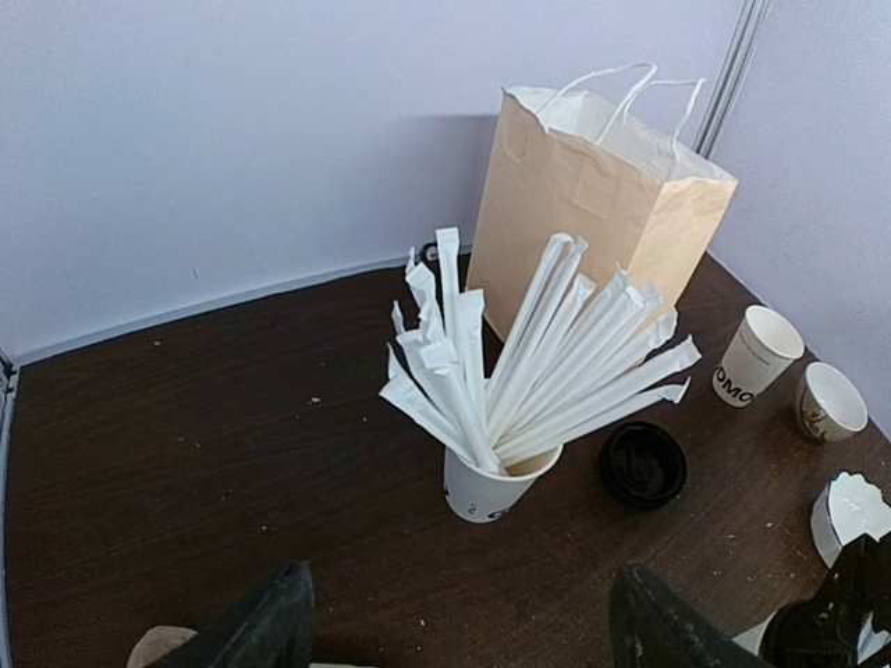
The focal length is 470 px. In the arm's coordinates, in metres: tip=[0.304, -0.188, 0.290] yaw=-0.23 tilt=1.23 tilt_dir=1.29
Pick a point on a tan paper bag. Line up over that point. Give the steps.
Tan paper bag: at (577, 167)
Going straight down, the gripper lands: below the picture
Offset right in the picture ≈ 0.093 m
Offset up in the picture ≈ 0.314 m
Picture right, in the arm's axes = (cos(yaw), sin(yaw)) = (cos(-0.23), sin(-0.23)) = (0.974, -0.228)
Picture up, in the arm's axes = (-sin(yaw), cos(yaw)) = (0.228, 0.974)
Move = offset right × picture right + offset up × picture up = 0.093 × (0.974, -0.228) + 0.314 × (0.228, 0.974) = (0.162, 0.285) m
New position = tip + move = (0.304, -0.188) + (0.162, 0.285) = (0.466, 0.097) m
Distance to move = √(0.162² + 0.285²) = 0.328 m
Lined up before the move (within 0.02 m)? 0.328 ≥ 0.02, so no
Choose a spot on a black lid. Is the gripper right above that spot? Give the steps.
Black lid: at (642, 459)
Going straight down, the gripper lands: below the picture
Offset right in the picture ≈ 0.217 m
Offset up in the picture ≈ 0.205 m
Picture right, in the arm's axes = (cos(yaw), sin(yaw)) = (cos(-0.23), sin(-0.23)) = (0.974, -0.228)
Picture up, in the arm's axes = (-sin(yaw), cos(yaw)) = (0.228, 0.974)
Move = offset right × picture right + offset up × picture up = 0.217 × (0.974, -0.228) + 0.205 × (0.228, 0.974) = (0.258, 0.150) m
New position = tip + move = (0.304, -0.188) + (0.258, 0.150) = (0.562, -0.038) m
Distance to move = √(0.258² + 0.150²) = 0.298 m
Lined up (within 0.02 m)? 0.298 ≥ 0.02, so no
